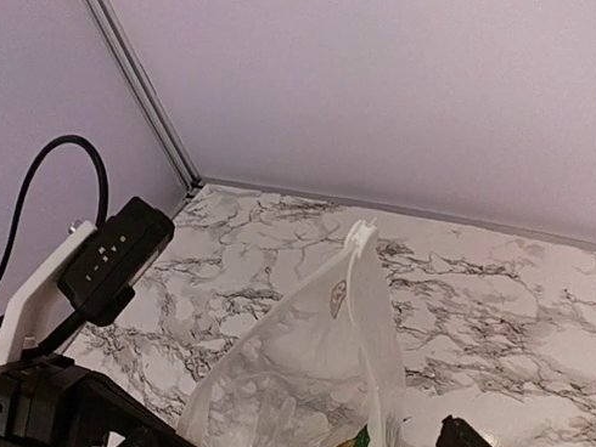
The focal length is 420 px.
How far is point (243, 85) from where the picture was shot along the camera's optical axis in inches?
24.20

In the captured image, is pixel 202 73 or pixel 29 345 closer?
pixel 29 345

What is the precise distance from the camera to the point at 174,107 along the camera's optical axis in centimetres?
73.8

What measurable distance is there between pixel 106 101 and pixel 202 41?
8.78 inches

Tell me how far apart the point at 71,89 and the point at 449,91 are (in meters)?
0.585

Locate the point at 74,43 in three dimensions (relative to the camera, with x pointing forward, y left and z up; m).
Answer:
(0.600, 0.376, 0.311)

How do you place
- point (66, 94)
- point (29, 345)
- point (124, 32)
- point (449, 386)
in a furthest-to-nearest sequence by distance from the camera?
point (124, 32), point (66, 94), point (449, 386), point (29, 345)

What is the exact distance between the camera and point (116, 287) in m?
0.151

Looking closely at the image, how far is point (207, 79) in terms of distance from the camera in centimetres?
64.3

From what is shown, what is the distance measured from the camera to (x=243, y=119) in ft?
2.197

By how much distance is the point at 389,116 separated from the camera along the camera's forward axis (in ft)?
1.716

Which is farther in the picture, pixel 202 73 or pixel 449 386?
pixel 202 73

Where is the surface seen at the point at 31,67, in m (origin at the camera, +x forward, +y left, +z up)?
(0.543, 0.421, 0.253)

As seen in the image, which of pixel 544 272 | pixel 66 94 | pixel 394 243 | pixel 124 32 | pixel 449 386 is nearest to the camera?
pixel 449 386

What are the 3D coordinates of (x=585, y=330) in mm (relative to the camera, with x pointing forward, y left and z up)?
(381, -321, -116)

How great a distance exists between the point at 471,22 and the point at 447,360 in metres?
0.359

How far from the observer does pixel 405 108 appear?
503 millimetres

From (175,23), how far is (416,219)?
1.538ft

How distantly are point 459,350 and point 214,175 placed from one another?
0.584 metres

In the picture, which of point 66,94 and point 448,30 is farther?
point 66,94

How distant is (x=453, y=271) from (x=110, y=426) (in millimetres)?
449

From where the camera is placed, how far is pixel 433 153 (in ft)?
1.732

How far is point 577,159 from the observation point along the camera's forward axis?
41.1cm
